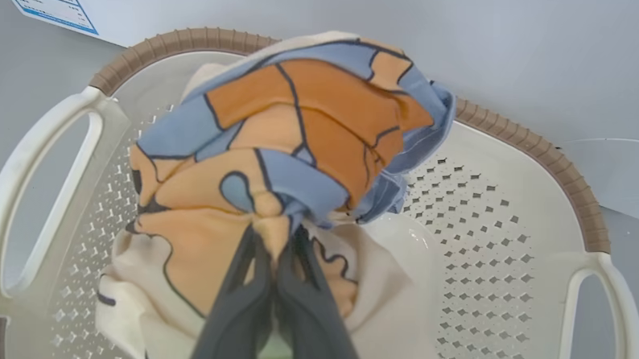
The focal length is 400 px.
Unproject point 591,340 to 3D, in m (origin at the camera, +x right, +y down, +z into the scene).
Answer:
(0.222, 0.131, 0.342)

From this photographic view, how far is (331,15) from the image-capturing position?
8.10 inches

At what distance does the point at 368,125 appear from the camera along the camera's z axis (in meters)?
0.111

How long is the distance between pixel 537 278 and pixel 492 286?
0.036m

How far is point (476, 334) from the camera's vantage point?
272mm

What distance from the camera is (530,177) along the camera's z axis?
232mm

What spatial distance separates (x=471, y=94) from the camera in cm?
24.8

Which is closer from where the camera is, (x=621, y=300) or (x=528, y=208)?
(x=621, y=300)

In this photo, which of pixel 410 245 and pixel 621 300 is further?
pixel 410 245

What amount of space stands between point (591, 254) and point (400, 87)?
0.535 ft

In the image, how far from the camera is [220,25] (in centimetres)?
23.5

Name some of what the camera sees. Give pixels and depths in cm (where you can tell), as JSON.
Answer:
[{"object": "basket", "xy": [536, 146], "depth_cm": 22.1}, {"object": "clothes", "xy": [303, 114]}]

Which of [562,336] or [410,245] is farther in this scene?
[410,245]

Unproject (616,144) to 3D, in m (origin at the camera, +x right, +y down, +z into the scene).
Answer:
(0.189, -0.022, 0.262)

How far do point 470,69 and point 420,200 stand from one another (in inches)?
4.37

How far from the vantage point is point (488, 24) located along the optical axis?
0.621 feet

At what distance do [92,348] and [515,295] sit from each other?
0.245 metres

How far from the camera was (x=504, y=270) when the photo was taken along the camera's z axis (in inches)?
10.43
